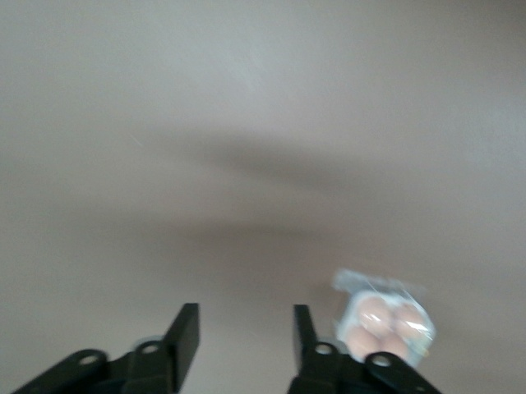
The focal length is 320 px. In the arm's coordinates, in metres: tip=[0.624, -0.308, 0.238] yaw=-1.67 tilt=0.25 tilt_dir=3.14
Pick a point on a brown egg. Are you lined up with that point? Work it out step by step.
Brown egg: at (375, 316)
Where the gripper would land: (251, 185)
Gap right in the image: about 0.156 m
Gap up in the image: about -0.169 m
Image right, in the arm's axes = (cos(yaw), sin(yaw)) = (cos(-1.67), sin(-1.67)) = (-0.099, -0.995)
Image up, in the arm's axes = (-sin(yaw), cos(yaw)) = (0.995, -0.099)
Move = gap right * image right + gap up * image up = 0.156 * (-0.099, -0.995) + (-0.169) * (0.995, -0.099) = (-0.184, -0.138) m
Target = tip + move = (0.624, -0.308) + (-0.184, -0.138) = (0.440, -0.446) m
Length of the move = sqrt((-0.184)^2 + (-0.138)^2) = 0.230 m
Lined up (within 0.02 m)? 0.230 >= 0.02, so no
